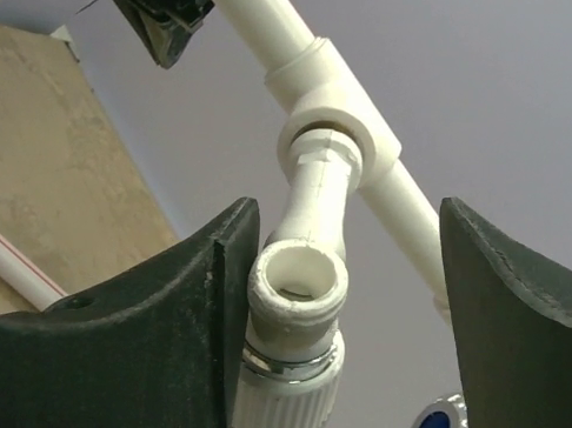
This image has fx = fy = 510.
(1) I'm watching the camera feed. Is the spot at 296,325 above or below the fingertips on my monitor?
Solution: below
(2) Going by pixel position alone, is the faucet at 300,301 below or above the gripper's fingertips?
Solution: below
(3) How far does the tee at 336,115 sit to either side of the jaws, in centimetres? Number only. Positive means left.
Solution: 0.6
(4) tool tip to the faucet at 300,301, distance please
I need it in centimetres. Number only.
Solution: 4.2
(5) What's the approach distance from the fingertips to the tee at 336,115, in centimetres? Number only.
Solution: 5.6
